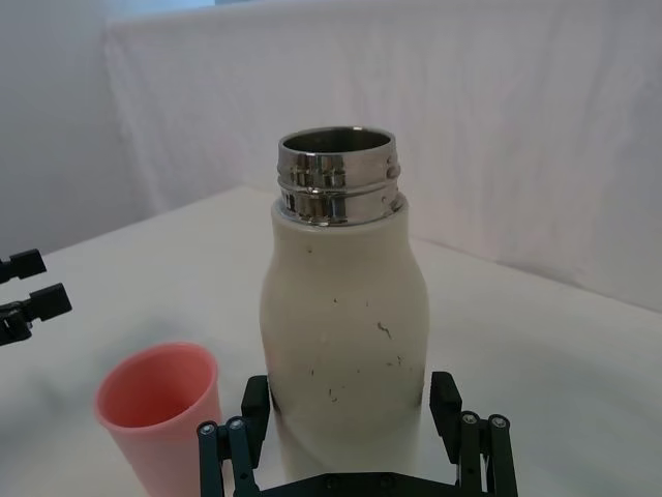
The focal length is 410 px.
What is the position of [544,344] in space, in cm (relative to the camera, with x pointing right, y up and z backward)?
(19.2, -8.2, -37.1)

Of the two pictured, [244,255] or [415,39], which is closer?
[415,39]

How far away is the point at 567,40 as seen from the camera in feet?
1.185

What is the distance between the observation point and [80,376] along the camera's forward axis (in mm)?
369

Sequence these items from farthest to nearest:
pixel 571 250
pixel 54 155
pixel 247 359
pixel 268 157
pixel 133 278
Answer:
pixel 54 155, pixel 268 157, pixel 133 278, pixel 571 250, pixel 247 359

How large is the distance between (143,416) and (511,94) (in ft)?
1.412

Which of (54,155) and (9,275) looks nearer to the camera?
(9,275)

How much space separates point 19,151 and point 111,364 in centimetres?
67.8

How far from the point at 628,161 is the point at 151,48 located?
2.633 ft

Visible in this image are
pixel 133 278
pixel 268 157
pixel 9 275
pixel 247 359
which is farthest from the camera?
pixel 268 157

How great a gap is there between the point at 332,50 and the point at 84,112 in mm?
642

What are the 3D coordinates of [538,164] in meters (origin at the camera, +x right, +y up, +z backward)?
(0.210, 0.094, -0.418)

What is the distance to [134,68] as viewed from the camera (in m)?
0.838

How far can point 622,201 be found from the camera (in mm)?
380

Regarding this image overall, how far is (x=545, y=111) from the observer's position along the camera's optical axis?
39.3 centimetres

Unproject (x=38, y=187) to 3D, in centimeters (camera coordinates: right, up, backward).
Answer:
(-62.6, 14.2, -85.2)

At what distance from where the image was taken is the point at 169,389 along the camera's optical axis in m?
0.280

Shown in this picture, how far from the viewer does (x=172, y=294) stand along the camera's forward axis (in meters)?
0.483

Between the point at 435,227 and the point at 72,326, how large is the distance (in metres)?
0.443

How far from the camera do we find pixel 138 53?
808 millimetres

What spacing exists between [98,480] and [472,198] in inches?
17.52

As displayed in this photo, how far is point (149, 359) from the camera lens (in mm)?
268

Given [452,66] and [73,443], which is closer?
[73,443]
